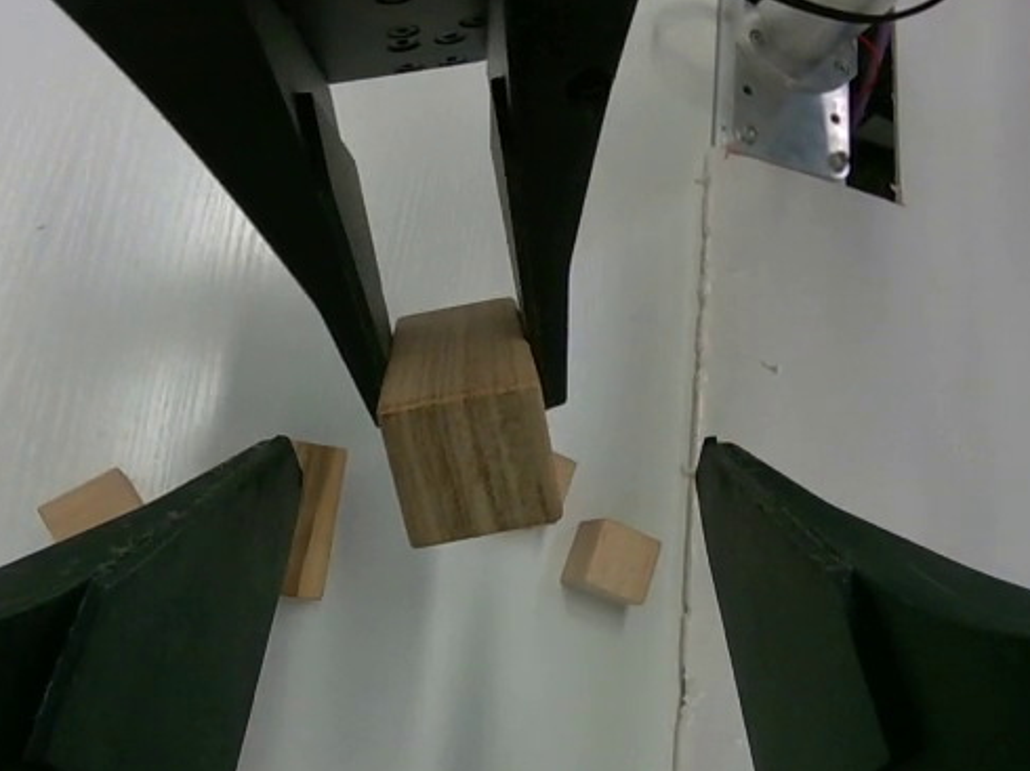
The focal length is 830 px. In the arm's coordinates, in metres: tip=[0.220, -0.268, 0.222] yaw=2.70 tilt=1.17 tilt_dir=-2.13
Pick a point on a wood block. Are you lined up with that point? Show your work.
Wood block: at (461, 404)
Where the gripper would land if lowered vertically: (489, 467)
Offset right in the picture ≈ -0.006 m
Offset up in the picture ≈ 0.010 m
Picture right, in the arm's axes = (cos(yaw), sin(yaw)) = (cos(2.70), sin(2.70)) = (-0.904, 0.427)
Picture up, in the arm's axes = (-sin(yaw), cos(yaw)) = (-0.427, -0.904)
Move = offset right * picture right + offset up * picture up = -0.006 * (-0.904, 0.427) + 0.010 * (-0.427, -0.904) = (0.001, -0.012) m
New position = tip + move = (0.220, -0.268) + (0.001, -0.012) = (0.221, -0.280) m
Length of the move = sqrt(0.001^2 + (-0.012)^2) = 0.012 m
Lined up (within 0.02 m)? 0.012 < 0.02, so yes
